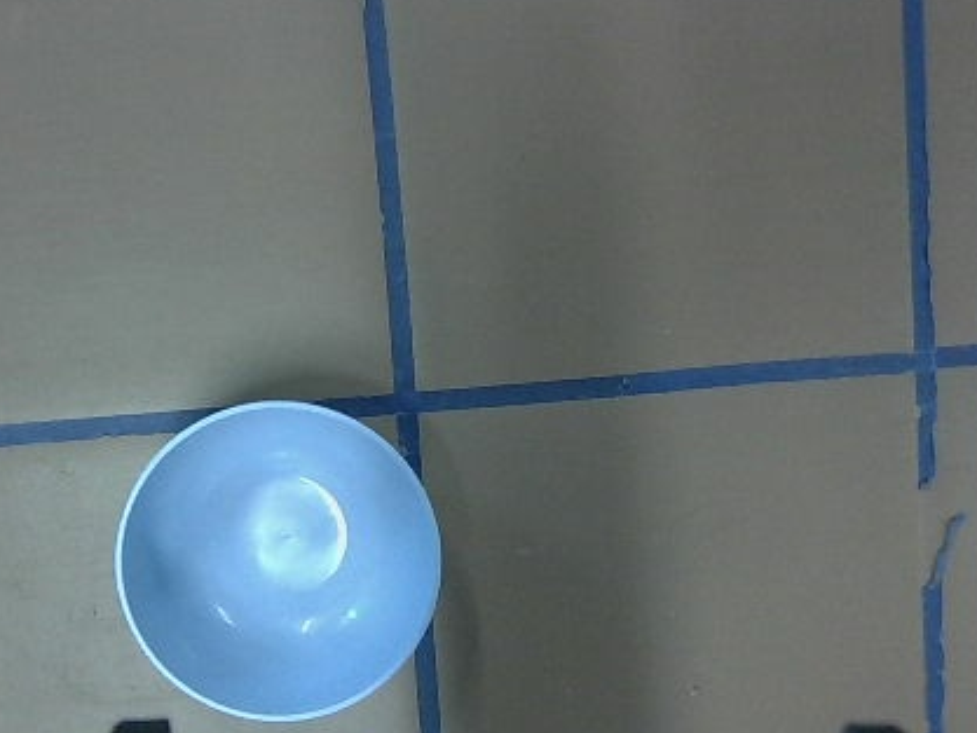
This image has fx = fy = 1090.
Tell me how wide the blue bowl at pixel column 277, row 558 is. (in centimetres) 13.5
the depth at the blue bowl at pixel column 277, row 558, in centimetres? 50.2
